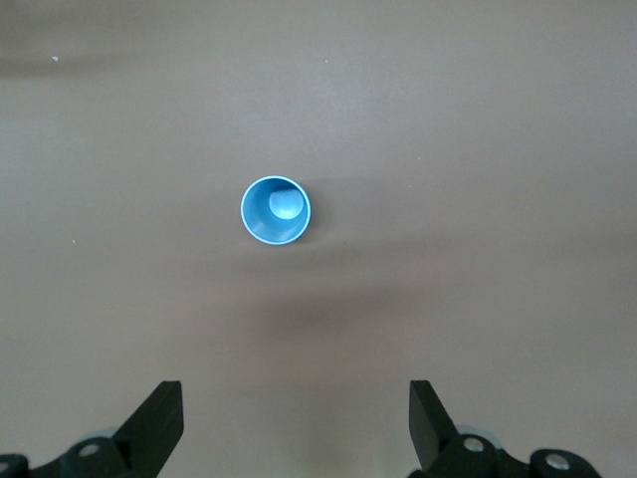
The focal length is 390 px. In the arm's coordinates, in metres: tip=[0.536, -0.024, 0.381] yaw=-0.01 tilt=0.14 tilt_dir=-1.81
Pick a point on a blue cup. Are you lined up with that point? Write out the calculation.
Blue cup: at (275, 204)
Going straight down, the gripper lands at: (323, 225)
Offset right in the picture ≈ -0.066 m
Offset up in the picture ≈ 0.031 m
Picture right, in the arm's axes = (cos(yaw), sin(yaw)) = (cos(-0.01), sin(-0.01)) = (1.000, -0.010)
Picture up, in the arm's axes = (-sin(yaw), cos(yaw)) = (0.010, 1.000)
Move = offset right × picture right + offset up × picture up = -0.066 × (1.000, -0.010) + 0.031 × (0.010, 1.000) = (-0.066, 0.032) m
New position = tip + move = (0.536, -0.024) + (-0.066, 0.032) = (0.470, 0.008) m
Length of the move = √((-0.066)² + 0.032²) = 0.073 m
Lined up (within 0.02 m)? 0.073 ≥ 0.02, so no
